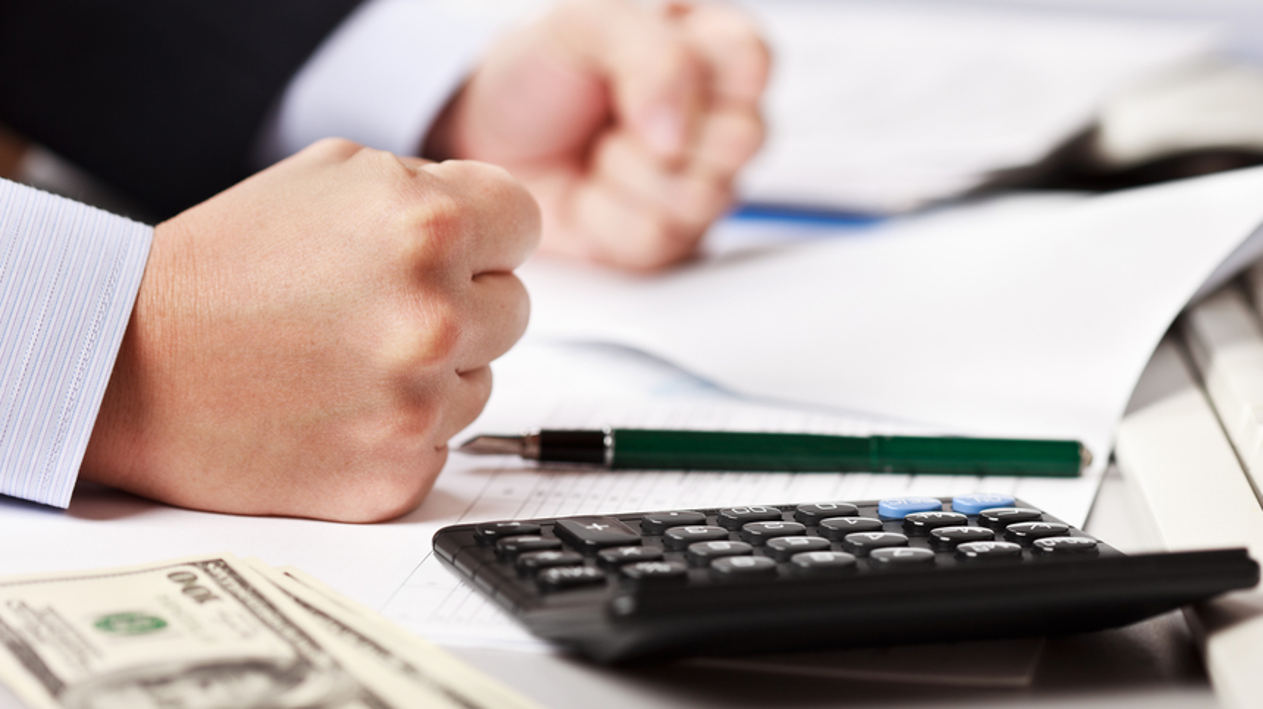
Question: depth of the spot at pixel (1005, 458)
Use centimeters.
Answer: 45.6 centimeters

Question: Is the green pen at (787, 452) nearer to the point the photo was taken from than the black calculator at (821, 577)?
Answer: nope

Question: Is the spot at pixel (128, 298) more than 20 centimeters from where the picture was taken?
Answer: yep

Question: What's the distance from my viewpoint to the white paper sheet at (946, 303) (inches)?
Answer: 20.7 inches

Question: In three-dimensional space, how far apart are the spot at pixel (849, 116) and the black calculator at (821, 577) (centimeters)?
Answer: 39.0 centimeters

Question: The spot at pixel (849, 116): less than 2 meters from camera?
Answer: yep

